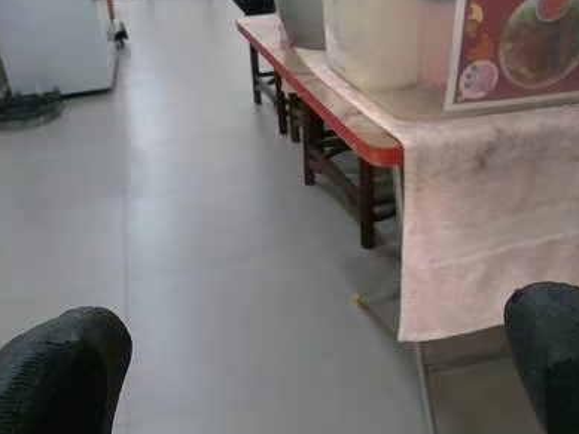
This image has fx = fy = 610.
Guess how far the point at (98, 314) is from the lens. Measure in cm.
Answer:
The depth of the point at (98, 314) is 9.7 centimetres.
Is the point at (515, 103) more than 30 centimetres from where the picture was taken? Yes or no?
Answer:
Yes.
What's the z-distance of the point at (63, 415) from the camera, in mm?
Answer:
The depth of the point at (63, 415) is 75 millimetres.
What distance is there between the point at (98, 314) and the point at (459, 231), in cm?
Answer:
A straight line from the point at (98, 314) to the point at (459, 231) would be 56.5 centimetres long.
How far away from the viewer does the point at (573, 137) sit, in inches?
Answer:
The camera sees the point at (573, 137) at a depth of 23.4 inches.
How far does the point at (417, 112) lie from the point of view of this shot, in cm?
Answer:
The point at (417, 112) is at a depth of 61.1 centimetres.
